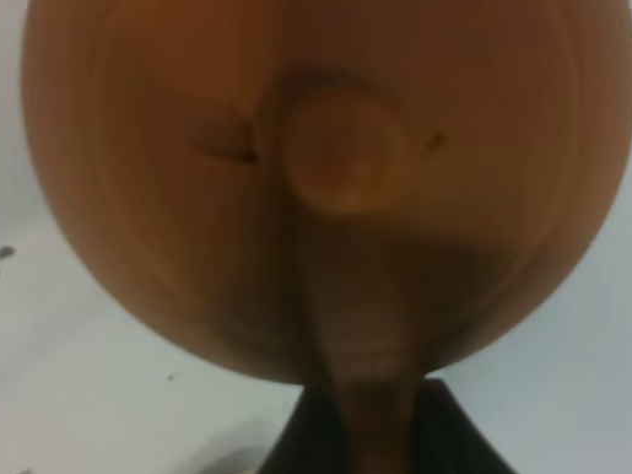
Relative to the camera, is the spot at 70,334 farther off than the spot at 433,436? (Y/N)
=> Y.
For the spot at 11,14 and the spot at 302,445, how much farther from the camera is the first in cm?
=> That's about 7.2 centimeters.
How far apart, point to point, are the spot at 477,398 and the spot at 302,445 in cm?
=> Estimated: 39.8 centimeters.
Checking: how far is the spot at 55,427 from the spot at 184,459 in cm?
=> The distance is about 7.5 centimeters.
